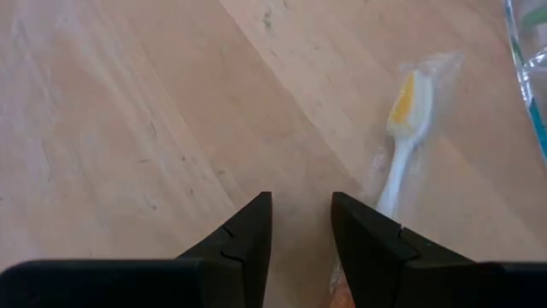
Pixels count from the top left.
**Assuming x increases rightward, does the toothbrush located at column 411, row 115 have a larger x-coordinate than the image's centre pixel?
A. no
B. yes**
B. yes

**Suppose the photo fades out column by column, beginning on the left. Is the brush handle located at column 386, row 206 gone before the middle of the picture?
A. yes
B. no**
B. no

